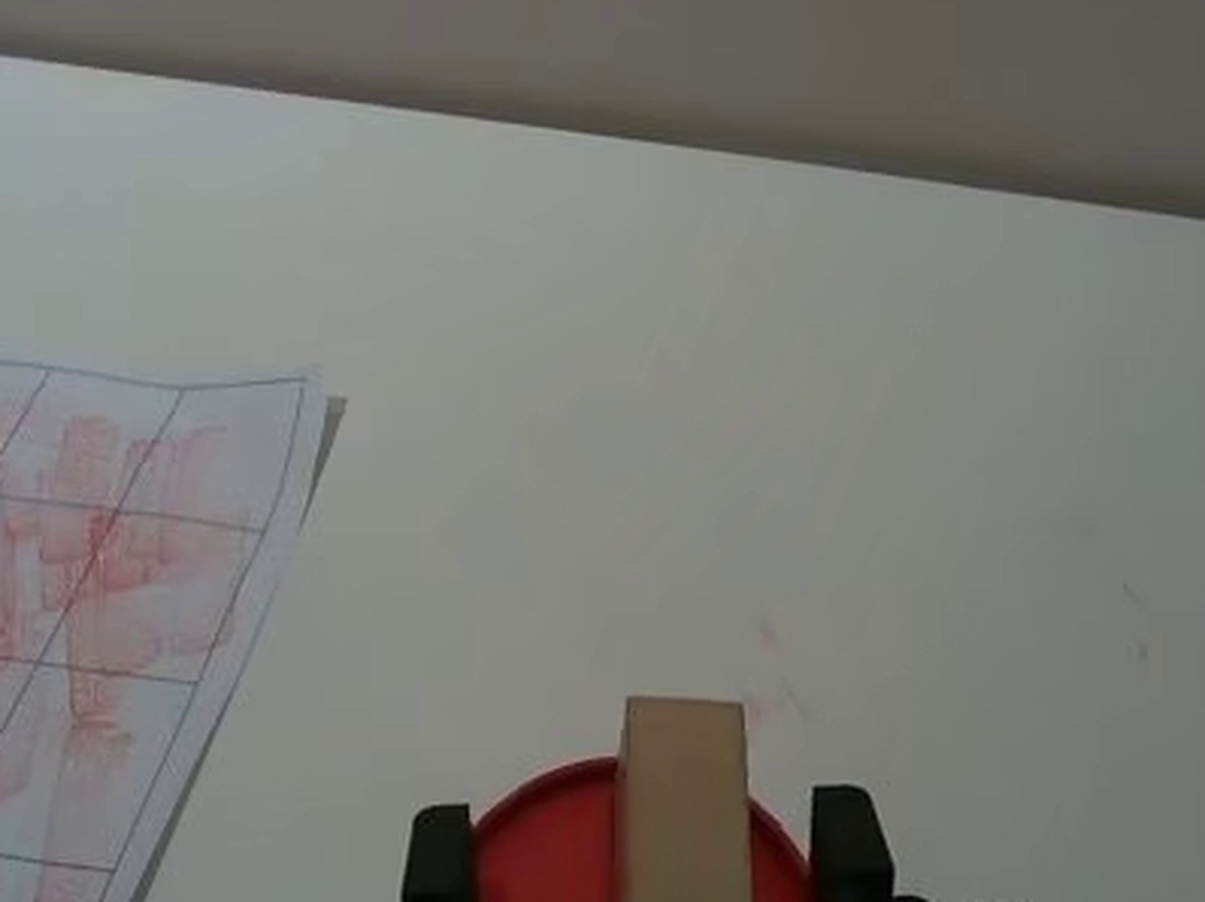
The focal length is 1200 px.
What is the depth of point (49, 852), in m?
0.219
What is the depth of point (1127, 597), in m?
0.249
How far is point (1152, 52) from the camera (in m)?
0.297
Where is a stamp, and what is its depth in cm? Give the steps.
Location: (682, 876)
Opposite edges: (620, 876), (750, 880)
Apparent size = √((750 − 620)² + (880 − 876)²) = 130 px
Real size ≈ 1.7 cm
Depth = focal length × real size ÷ apparent size = 1200 × 1.7 ÷ 130 = 15.7 cm
